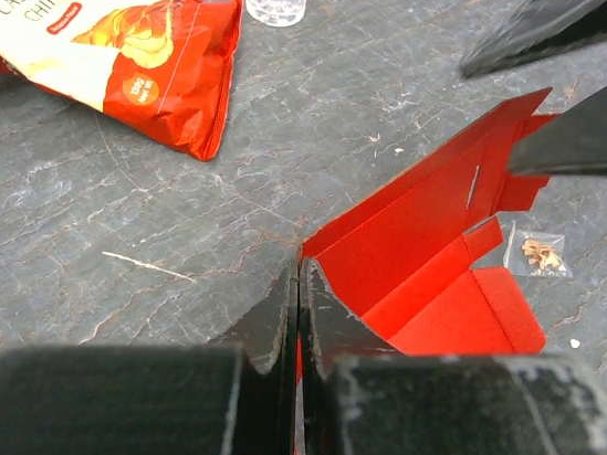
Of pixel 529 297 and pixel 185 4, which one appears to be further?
pixel 185 4

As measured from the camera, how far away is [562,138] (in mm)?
147

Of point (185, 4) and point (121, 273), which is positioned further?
point (185, 4)

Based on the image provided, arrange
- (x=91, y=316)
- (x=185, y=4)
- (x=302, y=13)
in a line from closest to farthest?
(x=91, y=316) < (x=185, y=4) < (x=302, y=13)

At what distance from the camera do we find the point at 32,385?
0.107ft

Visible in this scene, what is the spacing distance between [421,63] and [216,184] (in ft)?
0.868

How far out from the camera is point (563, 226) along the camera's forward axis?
1.191 feet

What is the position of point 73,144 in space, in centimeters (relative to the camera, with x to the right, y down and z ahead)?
(-18.7, -6.8, 35.0)

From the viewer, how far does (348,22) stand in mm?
476

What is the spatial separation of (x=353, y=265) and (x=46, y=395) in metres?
0.165

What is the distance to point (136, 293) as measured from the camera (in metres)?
0.293

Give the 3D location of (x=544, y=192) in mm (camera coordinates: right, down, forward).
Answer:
(214, -31, 380)

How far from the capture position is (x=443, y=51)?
47.0 centimetres

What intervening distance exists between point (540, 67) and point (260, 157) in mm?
343

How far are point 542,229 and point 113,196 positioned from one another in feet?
1.139

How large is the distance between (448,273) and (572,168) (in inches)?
5.30

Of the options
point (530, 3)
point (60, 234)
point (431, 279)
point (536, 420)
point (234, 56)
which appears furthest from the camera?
point (234, 56)

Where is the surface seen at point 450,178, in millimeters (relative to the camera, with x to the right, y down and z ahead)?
(70, -24, 206)

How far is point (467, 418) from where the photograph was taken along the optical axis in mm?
31

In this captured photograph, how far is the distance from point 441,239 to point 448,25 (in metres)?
0.362

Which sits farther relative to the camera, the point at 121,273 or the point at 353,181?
the point at 353,181

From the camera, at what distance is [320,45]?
17.69 inches

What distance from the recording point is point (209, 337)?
0.931 feet
